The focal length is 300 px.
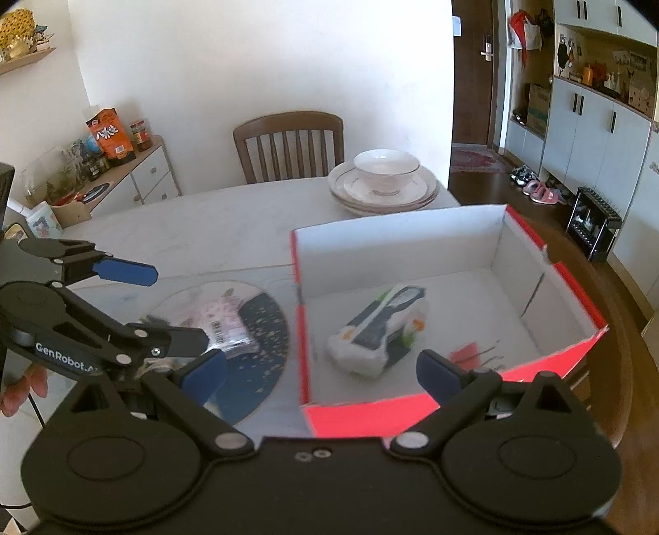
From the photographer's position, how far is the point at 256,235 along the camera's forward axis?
53.4cm

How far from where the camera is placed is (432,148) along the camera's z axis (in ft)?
4.054

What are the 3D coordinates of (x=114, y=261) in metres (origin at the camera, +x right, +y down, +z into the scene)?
(-0.161, -0.014, 0.198)

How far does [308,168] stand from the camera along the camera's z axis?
4.125ft

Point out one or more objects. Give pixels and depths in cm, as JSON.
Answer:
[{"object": "clip", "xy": [470, 354], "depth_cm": 29.4}, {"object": "pack", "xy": [379, 329], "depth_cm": 27.9}, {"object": "packet", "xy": [223, 317], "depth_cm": 34.5}, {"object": "box", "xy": [371, 420], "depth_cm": 21.7}, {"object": "mat", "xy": [264, 342], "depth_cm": 36.8}]

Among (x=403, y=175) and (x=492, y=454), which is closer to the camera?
(x=492, y=454)

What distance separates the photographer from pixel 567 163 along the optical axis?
5.312 feet

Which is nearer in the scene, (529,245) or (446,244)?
(529,245)

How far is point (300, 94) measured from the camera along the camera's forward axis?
3.532ft

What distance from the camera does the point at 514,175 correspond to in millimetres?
2120

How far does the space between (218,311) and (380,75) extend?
1139 millimetres

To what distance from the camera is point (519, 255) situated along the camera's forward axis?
1.076 ft

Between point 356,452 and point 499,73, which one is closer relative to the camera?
point 356,452

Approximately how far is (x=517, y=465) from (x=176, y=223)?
691 mm

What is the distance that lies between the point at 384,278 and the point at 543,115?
2551 millimetres

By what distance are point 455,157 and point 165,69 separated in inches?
97.45

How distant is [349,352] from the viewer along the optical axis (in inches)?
11.33

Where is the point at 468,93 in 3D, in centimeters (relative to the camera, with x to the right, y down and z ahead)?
(142.3, -182.0, 233.1)
